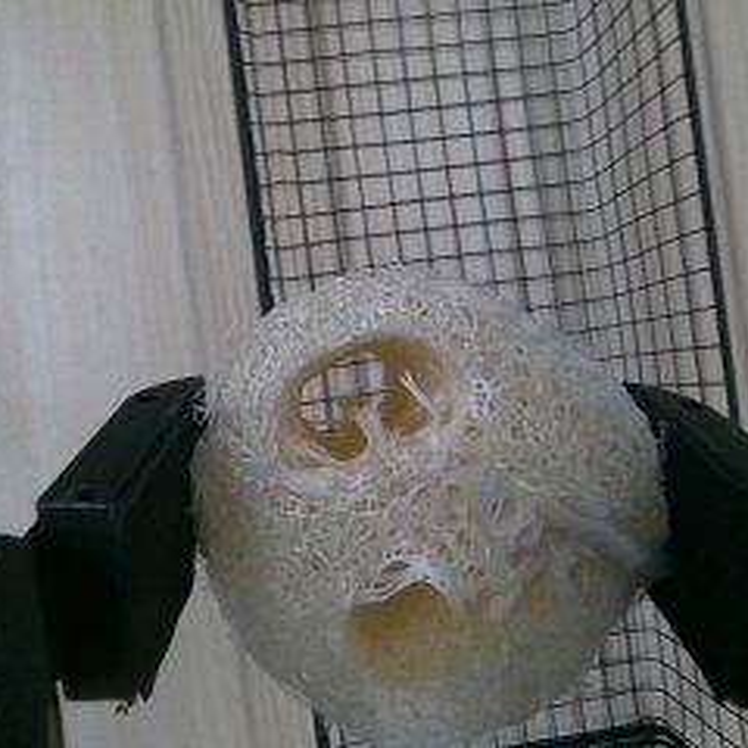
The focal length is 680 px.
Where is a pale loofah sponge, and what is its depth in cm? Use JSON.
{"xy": [431, 540], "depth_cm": 7.8}
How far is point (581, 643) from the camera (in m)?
0.081
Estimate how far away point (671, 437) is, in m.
0.082
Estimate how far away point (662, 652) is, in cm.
28.9
